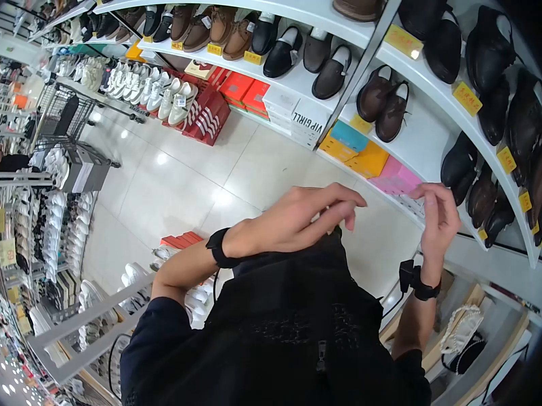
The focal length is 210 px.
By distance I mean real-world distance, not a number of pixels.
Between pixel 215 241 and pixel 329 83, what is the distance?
0.644m

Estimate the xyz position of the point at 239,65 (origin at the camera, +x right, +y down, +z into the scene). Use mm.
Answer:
(-113, -543, 689)

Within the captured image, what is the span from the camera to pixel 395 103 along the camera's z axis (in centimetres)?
57.1

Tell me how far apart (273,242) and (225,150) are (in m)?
1.381

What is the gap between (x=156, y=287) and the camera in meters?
0.325

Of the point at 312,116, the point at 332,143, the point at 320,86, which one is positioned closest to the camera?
the point at 320,86

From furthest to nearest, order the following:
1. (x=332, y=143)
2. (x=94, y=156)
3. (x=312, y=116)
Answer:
(x=94, y=156) > (x=332, y=143) > (x=312, y=116)

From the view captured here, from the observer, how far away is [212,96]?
1.127 m

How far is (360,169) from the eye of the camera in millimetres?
1283

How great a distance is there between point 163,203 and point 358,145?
152.3 centimetres

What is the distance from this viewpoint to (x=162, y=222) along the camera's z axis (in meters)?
1.631

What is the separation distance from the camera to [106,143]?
5.362ft

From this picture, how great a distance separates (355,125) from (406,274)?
0.547 m

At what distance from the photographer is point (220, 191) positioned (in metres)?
1.514

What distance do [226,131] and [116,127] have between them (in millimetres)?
1206

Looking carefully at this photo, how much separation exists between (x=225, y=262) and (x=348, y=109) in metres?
0.683

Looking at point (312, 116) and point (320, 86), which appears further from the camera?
point (312, 116)

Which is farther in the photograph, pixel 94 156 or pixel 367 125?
pixel 94 156

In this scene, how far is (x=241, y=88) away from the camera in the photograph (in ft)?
3.814

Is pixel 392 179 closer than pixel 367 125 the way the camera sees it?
No

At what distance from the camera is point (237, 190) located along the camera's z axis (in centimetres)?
149.1

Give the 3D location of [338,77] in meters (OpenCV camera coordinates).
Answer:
(0.250, -0.437, 0.614)

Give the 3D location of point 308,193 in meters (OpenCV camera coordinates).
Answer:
(0.043, -0.011, 0.233)
